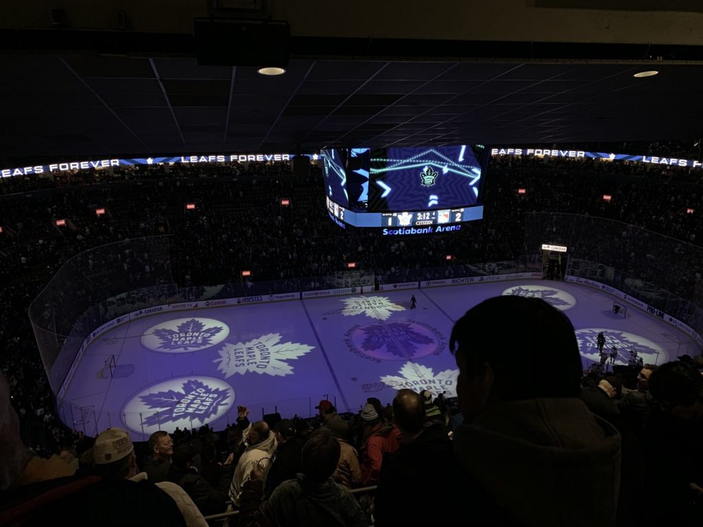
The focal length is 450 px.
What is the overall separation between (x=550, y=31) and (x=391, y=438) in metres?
4.06

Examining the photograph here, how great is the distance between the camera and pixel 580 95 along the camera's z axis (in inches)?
238

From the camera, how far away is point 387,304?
23.5 metres

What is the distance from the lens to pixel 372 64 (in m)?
3.95

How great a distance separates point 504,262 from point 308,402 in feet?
57.9

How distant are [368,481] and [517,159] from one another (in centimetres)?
4347

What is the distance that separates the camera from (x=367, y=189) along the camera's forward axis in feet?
55.3

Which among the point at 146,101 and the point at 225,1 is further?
the point at 146,101

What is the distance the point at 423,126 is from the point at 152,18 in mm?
6543

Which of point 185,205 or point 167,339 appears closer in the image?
point 167,339

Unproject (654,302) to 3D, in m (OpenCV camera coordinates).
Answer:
(14.11, 1.82, 21.10)

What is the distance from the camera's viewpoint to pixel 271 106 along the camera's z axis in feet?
19.1

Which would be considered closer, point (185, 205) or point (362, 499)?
point (362, 499)

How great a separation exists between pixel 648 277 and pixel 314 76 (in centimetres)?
2272

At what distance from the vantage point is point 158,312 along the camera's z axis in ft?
73.0

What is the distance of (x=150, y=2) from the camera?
113 inches

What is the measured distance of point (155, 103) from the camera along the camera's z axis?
17.7ft

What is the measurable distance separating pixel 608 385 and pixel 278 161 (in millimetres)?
37728

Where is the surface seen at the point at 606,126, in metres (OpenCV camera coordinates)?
(5.81, -3.13, 10.32)

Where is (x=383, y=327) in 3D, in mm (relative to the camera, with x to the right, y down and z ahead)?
(1429, 2887, 20483)

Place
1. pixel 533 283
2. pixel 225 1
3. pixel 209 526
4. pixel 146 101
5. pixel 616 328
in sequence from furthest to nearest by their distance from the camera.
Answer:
pixel 533 283, pixel 616 328, pixel 146 101, pixel 209 526, pixel 225 1

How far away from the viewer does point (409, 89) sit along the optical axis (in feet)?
17.0

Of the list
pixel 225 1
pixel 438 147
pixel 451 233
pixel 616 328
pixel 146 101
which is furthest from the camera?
pixel 451 233
